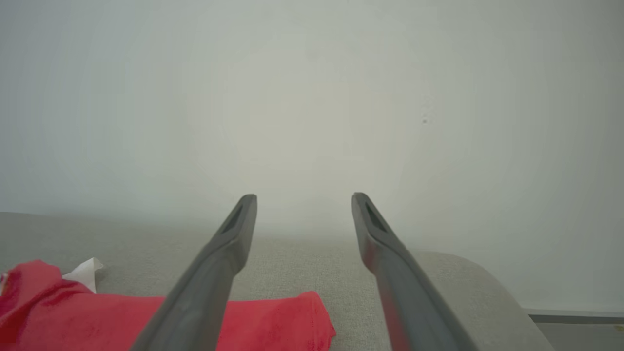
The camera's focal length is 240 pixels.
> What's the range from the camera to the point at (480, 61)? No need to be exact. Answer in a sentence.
The estimated depth of the point at (480, 61) from the camera is 39 cm.
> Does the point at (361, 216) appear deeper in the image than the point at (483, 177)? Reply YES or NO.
NO
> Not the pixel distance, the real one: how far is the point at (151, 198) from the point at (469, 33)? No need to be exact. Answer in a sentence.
The estimated distance from the point at (469, 33) to the point at (151, 198) is 71 cm.
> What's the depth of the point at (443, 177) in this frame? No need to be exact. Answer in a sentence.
In camera coordinates, the point at (443, 177) has a depth of 48 cm.
